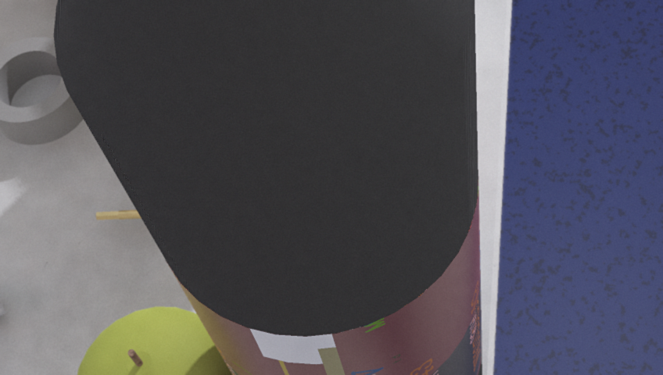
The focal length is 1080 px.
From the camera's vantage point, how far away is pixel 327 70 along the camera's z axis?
19.3cm

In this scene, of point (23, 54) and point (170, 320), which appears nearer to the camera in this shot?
point (170, 320)

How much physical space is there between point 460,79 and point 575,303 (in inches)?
40.95

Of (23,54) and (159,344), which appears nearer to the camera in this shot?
(159,344)

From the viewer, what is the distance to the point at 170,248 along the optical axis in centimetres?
25.0

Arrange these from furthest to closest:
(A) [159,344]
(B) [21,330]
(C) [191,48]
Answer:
(B) [21,330]
(A) [159,344]
(C) [191,48]

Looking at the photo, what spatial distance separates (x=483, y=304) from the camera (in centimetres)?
43.4

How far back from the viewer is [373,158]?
0.208 meters

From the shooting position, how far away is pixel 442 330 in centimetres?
30.0

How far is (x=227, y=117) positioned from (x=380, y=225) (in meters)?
0.050

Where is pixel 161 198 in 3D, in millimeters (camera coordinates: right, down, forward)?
(-35, 2, 221)

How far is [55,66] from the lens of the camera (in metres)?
0.514

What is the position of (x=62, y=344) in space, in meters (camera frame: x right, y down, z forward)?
(-0.111, 0.065, 0.448)

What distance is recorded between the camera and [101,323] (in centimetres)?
45.1

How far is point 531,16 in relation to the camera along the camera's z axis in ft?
4.679

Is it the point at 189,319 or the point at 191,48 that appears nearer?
the point at 191,48

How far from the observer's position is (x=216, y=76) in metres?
0.191

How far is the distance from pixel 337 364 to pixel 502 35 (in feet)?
0.839

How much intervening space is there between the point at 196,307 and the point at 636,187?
3.503ft

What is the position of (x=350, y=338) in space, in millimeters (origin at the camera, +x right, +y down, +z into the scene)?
(5, 38, 272)

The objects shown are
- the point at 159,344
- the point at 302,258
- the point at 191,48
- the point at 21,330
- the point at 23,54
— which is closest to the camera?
the point at 191,48

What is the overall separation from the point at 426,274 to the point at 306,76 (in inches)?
3.43
